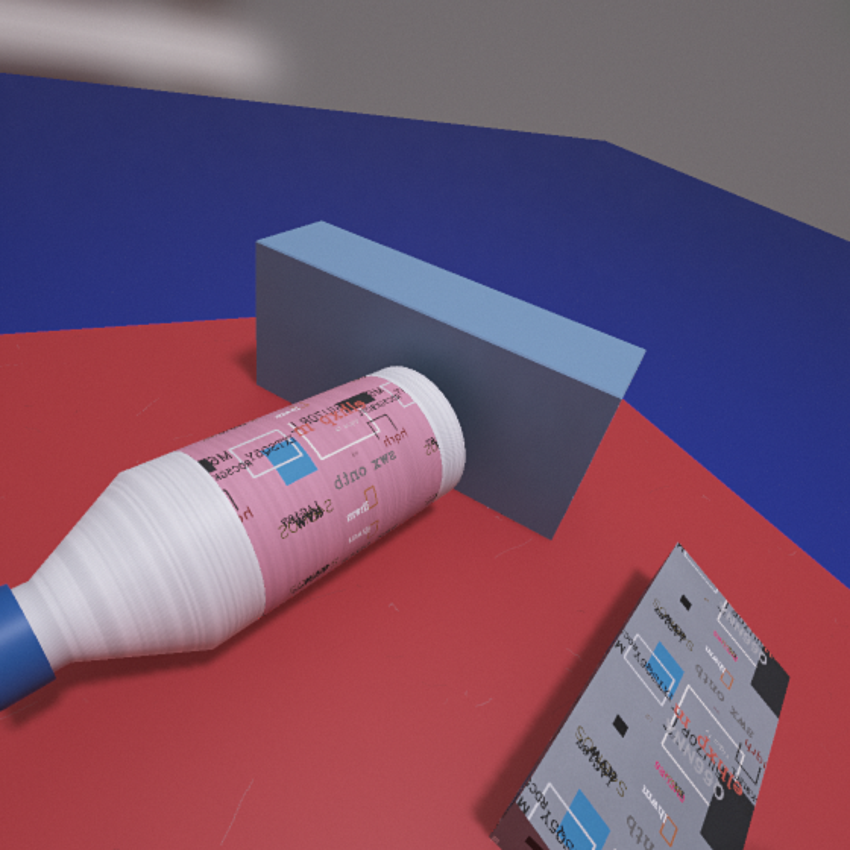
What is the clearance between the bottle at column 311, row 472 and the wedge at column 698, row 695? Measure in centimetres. Approx. 8.5 centimetres
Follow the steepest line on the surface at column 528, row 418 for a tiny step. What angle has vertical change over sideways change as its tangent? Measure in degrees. Approx. 90°
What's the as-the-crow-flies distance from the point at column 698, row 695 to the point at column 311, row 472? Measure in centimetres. Approx. 15.8 centimetres
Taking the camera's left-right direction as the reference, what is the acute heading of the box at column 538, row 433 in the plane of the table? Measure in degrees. Approx. 29°
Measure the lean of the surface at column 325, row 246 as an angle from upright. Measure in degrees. Approx. 90°
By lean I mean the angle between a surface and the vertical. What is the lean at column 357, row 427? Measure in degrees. Approx. 73°
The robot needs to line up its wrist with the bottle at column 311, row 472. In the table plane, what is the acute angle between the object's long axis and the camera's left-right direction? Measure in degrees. Approx. 47°
